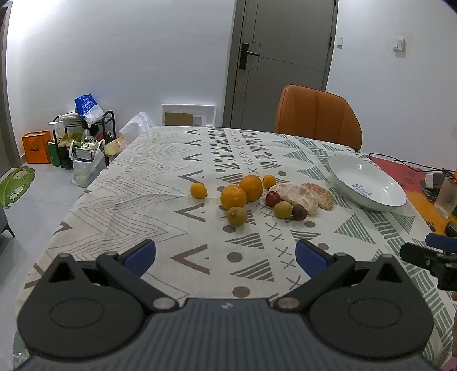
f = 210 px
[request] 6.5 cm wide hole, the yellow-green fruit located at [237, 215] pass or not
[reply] Yes
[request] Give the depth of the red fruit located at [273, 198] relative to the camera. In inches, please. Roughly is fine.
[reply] 13 in.
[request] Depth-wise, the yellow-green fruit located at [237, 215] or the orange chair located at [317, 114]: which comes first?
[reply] Looks like the yellow-green fruit.
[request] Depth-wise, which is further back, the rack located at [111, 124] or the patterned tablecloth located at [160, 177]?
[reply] The rack.
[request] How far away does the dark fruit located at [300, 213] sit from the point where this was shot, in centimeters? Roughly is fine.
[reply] The depth is 31 cm.
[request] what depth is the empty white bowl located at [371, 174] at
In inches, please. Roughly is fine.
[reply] I'd estimate 18 in.
